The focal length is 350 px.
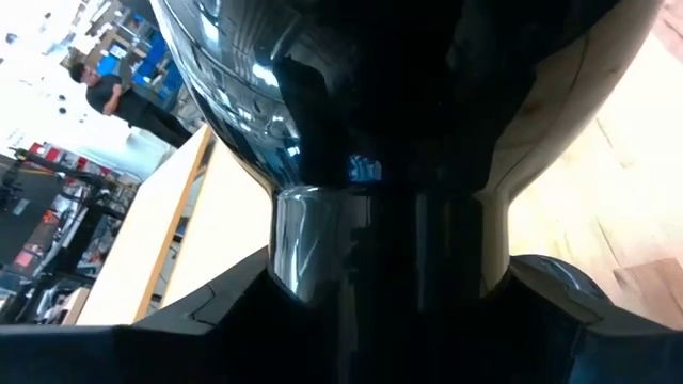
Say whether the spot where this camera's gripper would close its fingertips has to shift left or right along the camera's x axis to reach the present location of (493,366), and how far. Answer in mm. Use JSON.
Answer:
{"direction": "right", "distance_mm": 20}

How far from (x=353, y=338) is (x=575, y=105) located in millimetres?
58

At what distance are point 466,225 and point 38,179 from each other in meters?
3.113

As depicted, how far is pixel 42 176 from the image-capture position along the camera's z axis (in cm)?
236.3

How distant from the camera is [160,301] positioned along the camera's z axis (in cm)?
111.6

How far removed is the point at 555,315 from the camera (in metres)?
0.063

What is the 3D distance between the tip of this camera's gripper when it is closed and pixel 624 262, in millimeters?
339

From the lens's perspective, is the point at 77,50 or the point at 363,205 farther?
the point at 77,50

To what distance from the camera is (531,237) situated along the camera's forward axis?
1.301 feet

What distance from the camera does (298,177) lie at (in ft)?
0.220

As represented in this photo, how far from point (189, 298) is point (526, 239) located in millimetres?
414

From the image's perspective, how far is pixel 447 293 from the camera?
6.6 centimetres

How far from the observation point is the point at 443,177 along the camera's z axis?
61mm

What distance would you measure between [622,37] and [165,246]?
4.483 feet

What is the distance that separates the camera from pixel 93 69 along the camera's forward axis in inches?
139.21

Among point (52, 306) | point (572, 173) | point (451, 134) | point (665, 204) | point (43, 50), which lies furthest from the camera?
point (43, 50)

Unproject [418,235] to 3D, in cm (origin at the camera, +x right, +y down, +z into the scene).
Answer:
(1.4, 0.7, 6.4)

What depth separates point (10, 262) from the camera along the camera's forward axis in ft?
6.956

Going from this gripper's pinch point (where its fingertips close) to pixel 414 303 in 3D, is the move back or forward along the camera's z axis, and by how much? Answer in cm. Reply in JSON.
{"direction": "back", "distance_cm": 4.4}

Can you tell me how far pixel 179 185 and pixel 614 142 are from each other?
4.690 ft

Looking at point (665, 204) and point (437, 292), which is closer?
point (437, 292)

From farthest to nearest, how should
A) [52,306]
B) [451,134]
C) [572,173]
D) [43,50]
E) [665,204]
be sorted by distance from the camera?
1. [43,50]
2. [52,306]
3. [572,173]
4. [665,204]
5. [451,134]

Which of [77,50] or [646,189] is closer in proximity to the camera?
[646,189]

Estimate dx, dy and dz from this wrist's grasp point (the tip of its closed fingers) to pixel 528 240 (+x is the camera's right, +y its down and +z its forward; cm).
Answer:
(20.4, 3.4, 28.9)

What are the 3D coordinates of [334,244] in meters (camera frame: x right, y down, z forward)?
(-0.002, 0.010, 0.067)

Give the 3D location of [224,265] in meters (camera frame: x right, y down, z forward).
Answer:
(-0.315, 0.184, 0.906)
